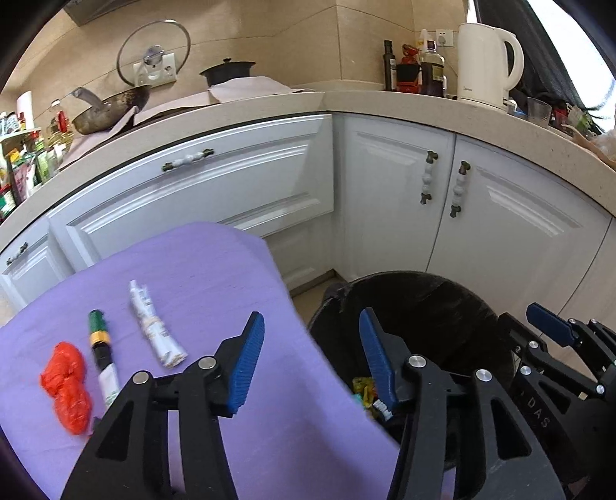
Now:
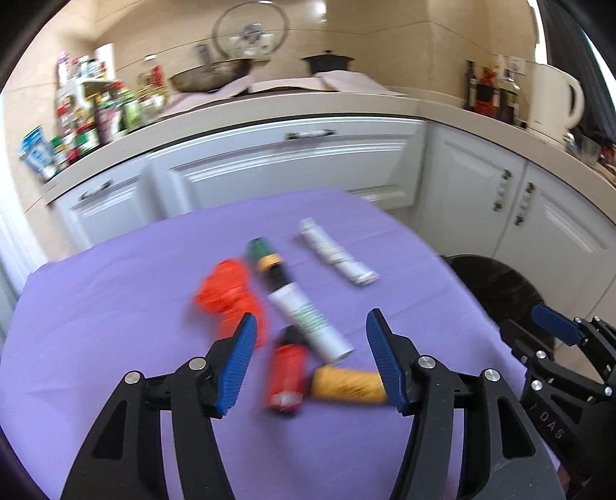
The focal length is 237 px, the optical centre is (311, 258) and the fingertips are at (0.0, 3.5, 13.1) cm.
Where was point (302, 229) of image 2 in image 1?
[130, 293]
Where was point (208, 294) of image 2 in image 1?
[45, 380]
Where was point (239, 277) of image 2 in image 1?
[61, 364]
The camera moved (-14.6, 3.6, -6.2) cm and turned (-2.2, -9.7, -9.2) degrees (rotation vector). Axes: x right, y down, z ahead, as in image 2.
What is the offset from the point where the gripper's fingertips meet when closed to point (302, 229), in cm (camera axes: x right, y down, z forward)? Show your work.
Same point in image 1: (130, 293)
Lens distortion: too large to triangulate
Depth ≈ 28.5 cm
Right of the camera = (x − centre x) × depth ÷ focal length = (302 − 311) × 28.5 ÷ 237 = -1.1 cm
Down from the camera = (y − centre y) × depth ÷ focal length = (229 − 258) × 28.5 ÷ 237 = -3.5 cm
Offset = (right, down, depth) − fingertips = (-1.1, -3.5, 28.5) − (0.0, 3.5, 13.1) = (-1.1, -7.0, 15.4) cm
Would closing now pinch that exact spot? no
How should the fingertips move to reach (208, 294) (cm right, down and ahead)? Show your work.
Same point in image 1: (45, 380)
Lens distortion: too large to triangulate
Depth ≈ 18.2 cm
Right of the camera ≈ -8.5 cm
Down from the camera ≈ 3.0 cm
Offset = (right, down, depth) − fingertips = (-8.5, 3.0, 18.2) − (0.0, 3.5, 13.1) = (-8.5, -0.5, 5.1) cm
Would closing now pinch that exact spot? no
